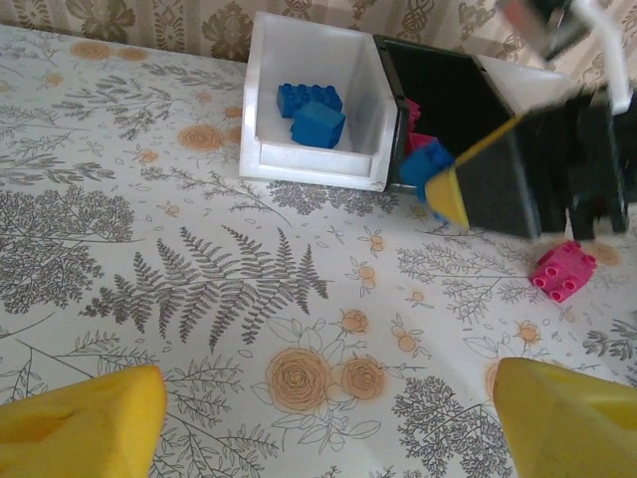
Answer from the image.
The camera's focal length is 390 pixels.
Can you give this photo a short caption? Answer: Sorting toy bricks into bins
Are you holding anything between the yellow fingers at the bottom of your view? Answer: No, the space between the two yellow fingers looks empty.
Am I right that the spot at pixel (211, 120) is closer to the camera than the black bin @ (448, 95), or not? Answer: yes
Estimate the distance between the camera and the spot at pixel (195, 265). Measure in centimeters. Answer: 27.2 cm
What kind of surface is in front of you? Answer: It is a pale surface printed with flowers, ferns and leafy sprigs.
